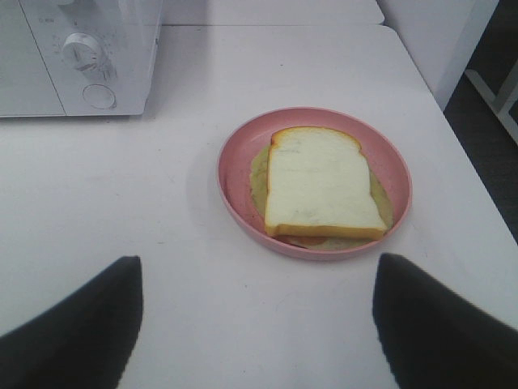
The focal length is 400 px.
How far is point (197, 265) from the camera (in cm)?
39.3
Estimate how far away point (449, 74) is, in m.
0.563
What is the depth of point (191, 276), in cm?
38.5
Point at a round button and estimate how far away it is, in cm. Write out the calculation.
Position in the image: (98, 95)
Edge pixels: (83, 96), (115, 96)
Size in the image = 115 - 83 = 32 px
True size ≈ 3.6 cm
Distance from the camera = focal length * true size / size in the image = 400 * 3.6 / 32 = 45.0 cm
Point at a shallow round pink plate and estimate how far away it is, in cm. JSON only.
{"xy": [244, 145], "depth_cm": 48.1}
